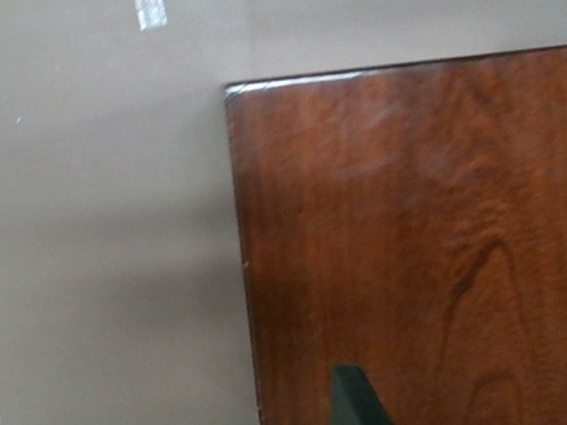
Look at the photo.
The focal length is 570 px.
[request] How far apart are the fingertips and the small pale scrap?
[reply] 16.8in
